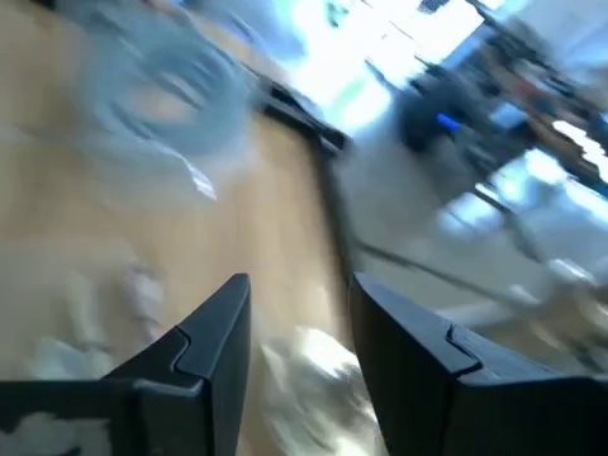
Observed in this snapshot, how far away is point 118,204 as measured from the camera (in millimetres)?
359

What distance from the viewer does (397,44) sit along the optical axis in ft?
13.06

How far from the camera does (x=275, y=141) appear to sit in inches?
23.33

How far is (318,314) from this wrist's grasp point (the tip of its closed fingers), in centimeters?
35.4

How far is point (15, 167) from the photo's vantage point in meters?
0.31

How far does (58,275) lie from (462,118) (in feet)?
11.80

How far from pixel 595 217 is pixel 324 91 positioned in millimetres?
2839

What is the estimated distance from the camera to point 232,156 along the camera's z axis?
37.5cm

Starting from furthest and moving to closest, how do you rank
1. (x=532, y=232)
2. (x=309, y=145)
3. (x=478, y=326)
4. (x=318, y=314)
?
(x=532, y=232) > (x=309, y=145) > (x=318, y=314) > (x=478, y=326)

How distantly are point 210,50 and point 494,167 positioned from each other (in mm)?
3392

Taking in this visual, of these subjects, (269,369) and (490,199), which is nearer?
(269,369)

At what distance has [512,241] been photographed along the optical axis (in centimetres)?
389.1

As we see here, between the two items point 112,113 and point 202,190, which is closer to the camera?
point 112,113

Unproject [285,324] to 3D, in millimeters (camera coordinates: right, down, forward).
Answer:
(-19, 97, 416)

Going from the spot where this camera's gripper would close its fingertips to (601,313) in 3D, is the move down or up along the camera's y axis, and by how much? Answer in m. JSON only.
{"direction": "down", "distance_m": 0.026}

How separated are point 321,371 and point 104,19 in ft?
1.23

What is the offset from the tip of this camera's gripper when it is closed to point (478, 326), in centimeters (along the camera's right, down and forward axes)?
(10.4, 4.2, 14.9)

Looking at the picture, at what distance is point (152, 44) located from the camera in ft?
1.20

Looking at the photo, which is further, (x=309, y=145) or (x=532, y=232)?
(x=532, y=232)

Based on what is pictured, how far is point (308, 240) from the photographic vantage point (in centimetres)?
51.8

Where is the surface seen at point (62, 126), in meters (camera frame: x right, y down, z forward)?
(-0.225, -0.095, 0.365)

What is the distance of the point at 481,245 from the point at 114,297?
342.7 cm

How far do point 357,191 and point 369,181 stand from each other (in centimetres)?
21.3

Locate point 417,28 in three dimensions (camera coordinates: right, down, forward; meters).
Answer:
(1.038, -1.842, 3.878)

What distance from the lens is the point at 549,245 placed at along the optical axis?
13.588 feet

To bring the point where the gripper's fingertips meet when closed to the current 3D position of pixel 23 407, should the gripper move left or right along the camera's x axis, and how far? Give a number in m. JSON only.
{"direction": "left", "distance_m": 0.025}

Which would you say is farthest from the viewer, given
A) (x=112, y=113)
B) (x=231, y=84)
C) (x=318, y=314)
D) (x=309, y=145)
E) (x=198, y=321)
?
(x=309, y=145)
